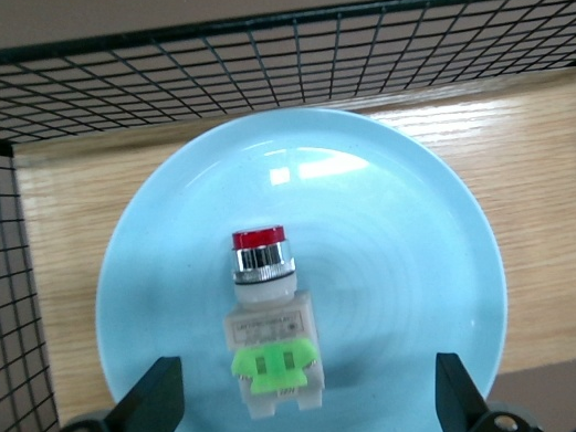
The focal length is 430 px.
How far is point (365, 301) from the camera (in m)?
0.221
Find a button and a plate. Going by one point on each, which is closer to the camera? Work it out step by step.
Button: at (268, 322), depth ≈ 19.2 cm
Plate: at (401, 253), depth ≈ 21.9 cm
Compare the depths: 19.2 < 21.9
Answer: button
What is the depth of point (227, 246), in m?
0.211
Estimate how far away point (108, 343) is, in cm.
19.6
